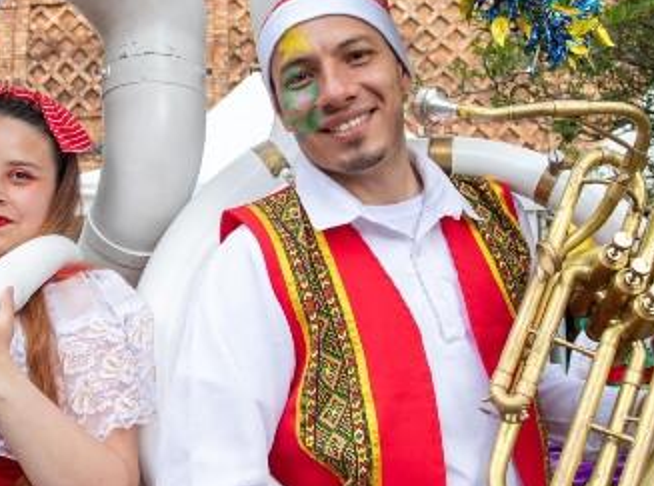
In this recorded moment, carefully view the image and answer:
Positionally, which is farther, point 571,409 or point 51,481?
point 571,409

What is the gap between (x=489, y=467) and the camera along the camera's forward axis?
60.1 inches

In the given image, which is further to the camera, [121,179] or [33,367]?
[121,179]

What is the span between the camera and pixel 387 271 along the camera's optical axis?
67.3 inches

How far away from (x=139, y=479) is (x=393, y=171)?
696 mm

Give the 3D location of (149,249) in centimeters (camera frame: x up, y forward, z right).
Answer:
(-1, 212, -39)

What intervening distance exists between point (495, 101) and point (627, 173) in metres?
5.31

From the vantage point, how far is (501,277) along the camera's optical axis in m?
1.77

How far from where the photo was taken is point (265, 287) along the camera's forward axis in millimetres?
1621

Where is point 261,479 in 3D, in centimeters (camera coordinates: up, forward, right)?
(-35, 150, -10)

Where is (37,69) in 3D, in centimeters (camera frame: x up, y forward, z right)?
(201, 1105, -336)

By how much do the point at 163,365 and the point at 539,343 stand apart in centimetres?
65

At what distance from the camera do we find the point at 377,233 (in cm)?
175

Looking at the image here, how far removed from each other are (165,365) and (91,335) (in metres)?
0.16

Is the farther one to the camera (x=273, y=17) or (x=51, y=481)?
(x=273, y=17)

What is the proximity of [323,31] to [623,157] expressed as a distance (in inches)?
21.7

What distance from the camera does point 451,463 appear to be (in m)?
1.63

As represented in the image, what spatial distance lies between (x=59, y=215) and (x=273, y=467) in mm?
652

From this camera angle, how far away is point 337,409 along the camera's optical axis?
1579 millimetres

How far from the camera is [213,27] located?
36.1 ft

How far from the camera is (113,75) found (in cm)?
219
